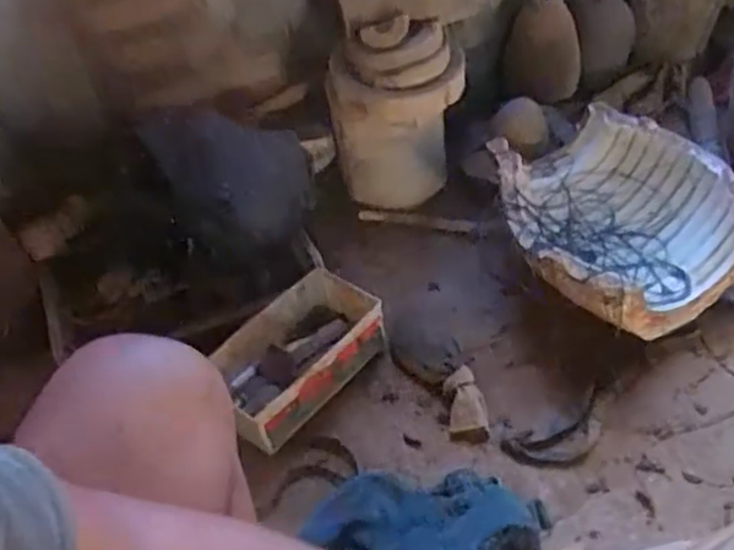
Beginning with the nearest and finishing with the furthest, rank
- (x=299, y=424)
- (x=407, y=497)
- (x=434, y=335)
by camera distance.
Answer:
(x=407, y=497) → (x=299, y=424) → (x=434, y=335)

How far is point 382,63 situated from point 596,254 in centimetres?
41.8

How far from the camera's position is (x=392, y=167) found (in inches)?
45.78

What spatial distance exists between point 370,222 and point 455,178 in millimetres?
159

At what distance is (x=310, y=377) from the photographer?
3.037 ft

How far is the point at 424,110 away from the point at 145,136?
1.329 ft

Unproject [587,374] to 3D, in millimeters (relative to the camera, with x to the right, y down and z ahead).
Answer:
(316, 142, 1017)

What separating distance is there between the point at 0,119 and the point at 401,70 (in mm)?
549

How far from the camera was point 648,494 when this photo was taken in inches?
33.49

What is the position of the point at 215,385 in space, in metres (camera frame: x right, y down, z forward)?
(-0.104, 0.078, 0.515)

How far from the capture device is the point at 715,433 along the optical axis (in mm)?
894

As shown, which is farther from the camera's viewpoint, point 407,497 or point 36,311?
point 36,311

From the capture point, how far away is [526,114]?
1.166m

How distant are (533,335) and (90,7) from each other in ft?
2.545

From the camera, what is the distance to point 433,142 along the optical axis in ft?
3.650

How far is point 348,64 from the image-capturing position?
1.086 meters

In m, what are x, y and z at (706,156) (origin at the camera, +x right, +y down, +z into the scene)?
(0.487, -0.168, 1.031)

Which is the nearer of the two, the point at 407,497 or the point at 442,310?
the point at 407,497

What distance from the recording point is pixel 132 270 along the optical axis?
3.760 ft

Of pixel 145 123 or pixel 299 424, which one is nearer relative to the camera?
pixel 299 424

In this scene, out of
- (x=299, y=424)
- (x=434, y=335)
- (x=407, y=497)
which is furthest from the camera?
(x=434, y=335)

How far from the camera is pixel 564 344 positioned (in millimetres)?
1049

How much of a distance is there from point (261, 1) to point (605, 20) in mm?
653
